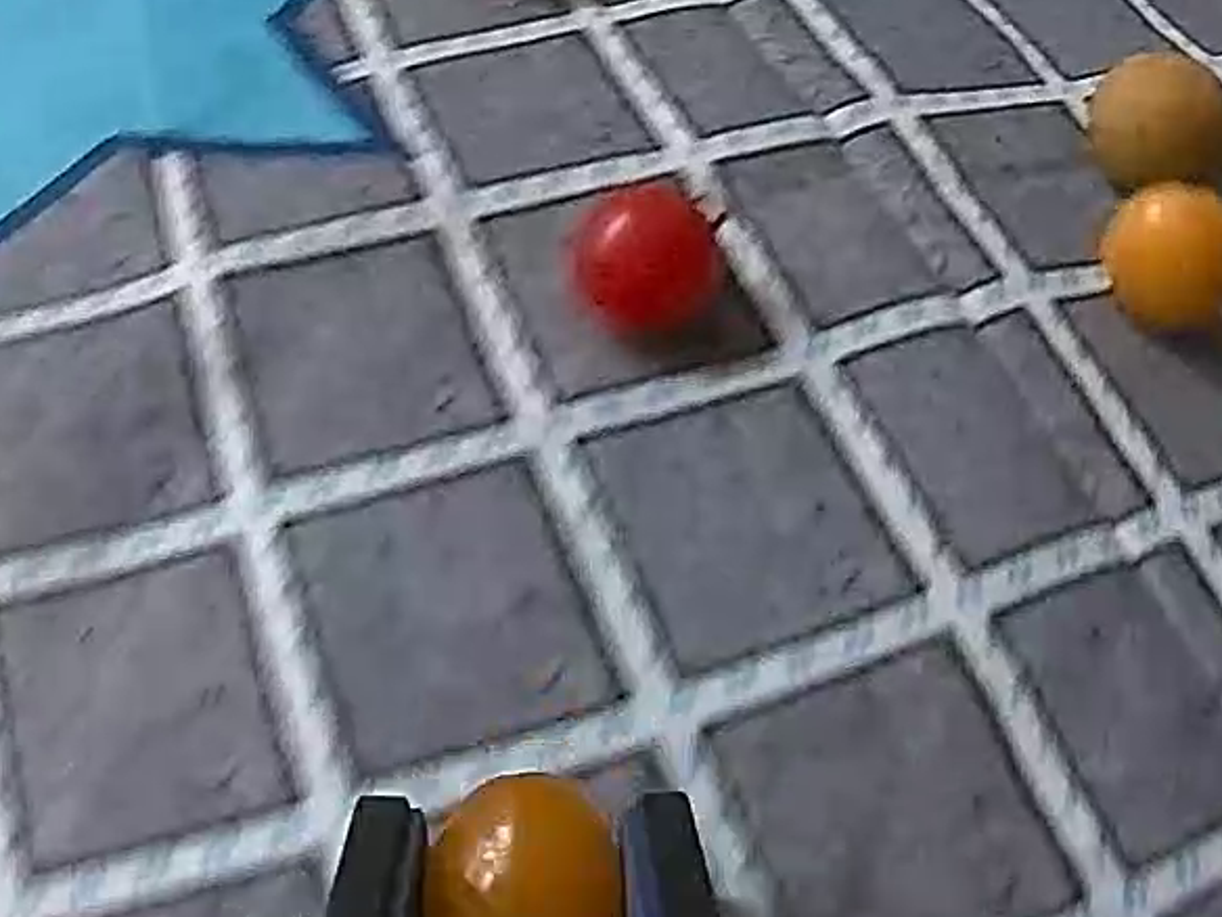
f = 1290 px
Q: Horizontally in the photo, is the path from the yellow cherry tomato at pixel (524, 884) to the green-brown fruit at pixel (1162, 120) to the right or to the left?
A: Right
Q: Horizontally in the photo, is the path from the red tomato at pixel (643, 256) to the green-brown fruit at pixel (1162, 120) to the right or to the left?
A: Right
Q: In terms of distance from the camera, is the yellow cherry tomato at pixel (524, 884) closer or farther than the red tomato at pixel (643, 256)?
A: Closer
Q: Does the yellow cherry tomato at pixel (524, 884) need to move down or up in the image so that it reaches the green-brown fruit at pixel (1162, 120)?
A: Up
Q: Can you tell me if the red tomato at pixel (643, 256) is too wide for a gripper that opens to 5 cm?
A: No
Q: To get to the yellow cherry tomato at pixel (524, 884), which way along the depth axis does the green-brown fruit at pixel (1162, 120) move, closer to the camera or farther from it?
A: Closer
